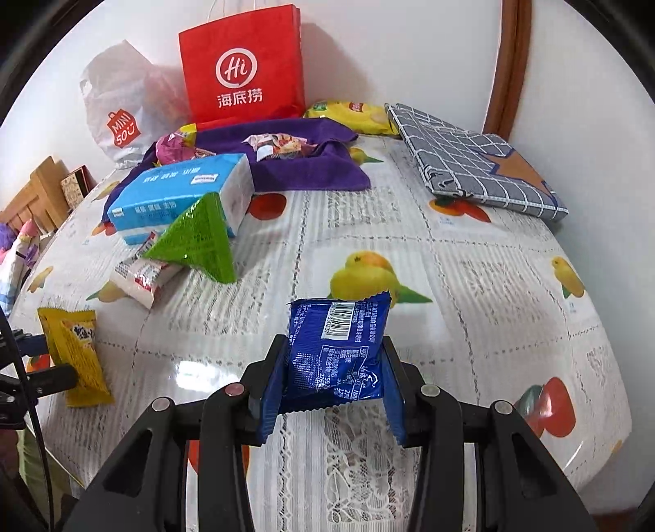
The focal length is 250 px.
Operator: depth check: moving the blue tissue box seen at (162,192) to the blue snack packet seen at (335,337), does it go closer to the camera or farther from it?
Robot: closer
Operator: Does sliding the red paper bag seen at (251,87) across to the blue tissue box seen at (162,192) bring it closer to the camera or take it farther from the camera?
Robot: closer
Operator: Looking at this image, is the blue snack packet seen at (335,337) narrow enough for a gripper whose fingers open to 2.2 centimetres? True or false?
Robot: false
